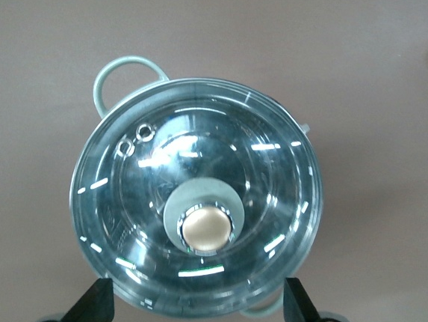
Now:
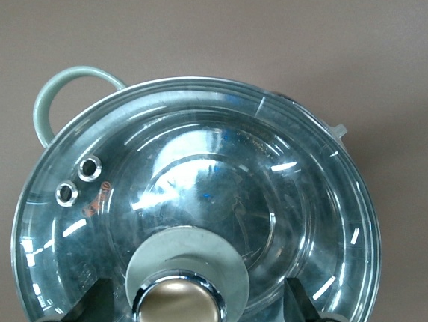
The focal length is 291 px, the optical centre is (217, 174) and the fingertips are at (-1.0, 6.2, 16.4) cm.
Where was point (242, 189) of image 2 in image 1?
[228, 160]
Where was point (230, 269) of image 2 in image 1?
[234, 206]
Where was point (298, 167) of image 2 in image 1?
[271, 149]
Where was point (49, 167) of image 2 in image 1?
[108, 129]
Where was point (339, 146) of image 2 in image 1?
[305, 136]
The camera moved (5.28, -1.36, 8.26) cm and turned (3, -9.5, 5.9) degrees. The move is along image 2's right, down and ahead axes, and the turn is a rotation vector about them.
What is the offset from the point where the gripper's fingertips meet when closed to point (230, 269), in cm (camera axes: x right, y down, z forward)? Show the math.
Same point in image 1: (234, 206)
Lens distortion: small
Corrected for the turn = (234, 206) rotated by (-3, 9.5, -5.9) degrees = (288, 218)
Parallax in x = 288 - 230 = 58 px
Pixels from centre = 288 - 217 = 71 px
Depth = (focal length * move right - pixels from centre * move ahead) / parallax = (291 * 5.28 - 71 * 8.26) / 58 = (1536.48 - 586.46) / 58 = 950.02 / 58 = 16.4 cm
Right of the camera = (x - centre x) * depth / focal length = (230 - 217) * 16.4 / 291 = 0.7 cm
Down from the camera = (y - centre y) * depth / focal length = (269 - 174) * 16.4 / 291 = 5.4 cm
From the fingertips = (right, down, depth) - fingertips = (0.7, 5.4, 16.4) - (-1.0, 6.2, 16.4) = (1.7, -0.8, 0.0) cm
If I closed now, would that point be between the fingertips? yes
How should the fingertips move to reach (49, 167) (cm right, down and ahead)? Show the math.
Same point in image 1: (108, 129)
Lens distortion: small
Corrected for the turn = (108, 129) rotated by (-3, 9.5, -5.9) degrees = (158, 155)
Parallax in x = 158 - 49 = 109 px
Pixels from centre = 158 - 217 = -59 px
Depth = (focal length * move right - pixels from centre * move ahead) / parallax = (291 * 5.28 - (-59) * 8.26) / 109 = (1536.48 - (-487.34)) / 109 = 2023.82 / 109 = 18.6 cm
Right of the camera ~ -10.9 cm
Down from the camera ~ -0.5 cm
From the fingertips = (right, down, depth) - fingertips = (-10.9, -0.5, 18.6) - (-1.0, 6.2, 16.4) = (-9.9, -6.7, 2.2) cm
If I closed now, would that point be between the fingertips? no
